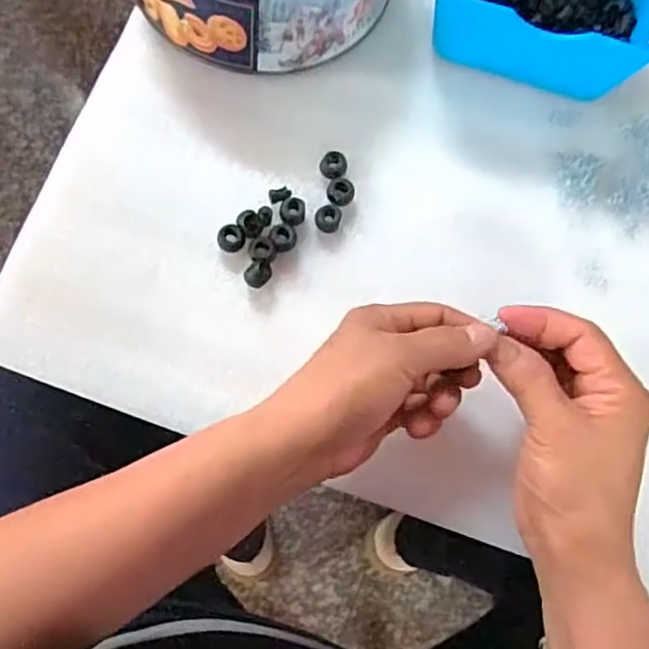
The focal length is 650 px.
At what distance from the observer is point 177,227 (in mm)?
415

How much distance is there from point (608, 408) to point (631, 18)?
298 millimetres

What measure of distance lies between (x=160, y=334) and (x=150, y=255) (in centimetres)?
5.1

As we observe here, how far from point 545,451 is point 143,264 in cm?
25.8

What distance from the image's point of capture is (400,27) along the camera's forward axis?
0.48 m

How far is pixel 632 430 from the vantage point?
316mm

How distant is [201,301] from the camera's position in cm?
40.8

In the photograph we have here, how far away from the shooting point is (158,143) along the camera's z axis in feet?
1.42

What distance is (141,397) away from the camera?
386 mm

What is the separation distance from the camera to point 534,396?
329mm

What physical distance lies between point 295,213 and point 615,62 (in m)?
0.21

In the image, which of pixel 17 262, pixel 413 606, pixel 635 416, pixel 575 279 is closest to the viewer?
pixel 635 416

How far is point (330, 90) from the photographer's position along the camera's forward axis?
1.522 feet

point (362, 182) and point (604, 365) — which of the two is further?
point (362, 182)

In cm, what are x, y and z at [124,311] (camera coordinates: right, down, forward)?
(-12.5, -0.8, 39.6)

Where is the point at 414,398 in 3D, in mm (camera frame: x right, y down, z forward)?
(48, 41, 359)

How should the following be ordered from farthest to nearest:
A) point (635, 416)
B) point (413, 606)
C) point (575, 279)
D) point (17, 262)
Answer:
point (413, 606) → point (575, 279) → point (17, 262) → point (635, 416)

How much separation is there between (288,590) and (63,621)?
23.69 inches

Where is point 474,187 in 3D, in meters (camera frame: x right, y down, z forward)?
(0.099, -0.091, 0.447)

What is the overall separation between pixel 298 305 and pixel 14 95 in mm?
846

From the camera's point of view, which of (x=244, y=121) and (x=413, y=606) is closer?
(x=244, y=121)

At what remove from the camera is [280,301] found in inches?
16.19
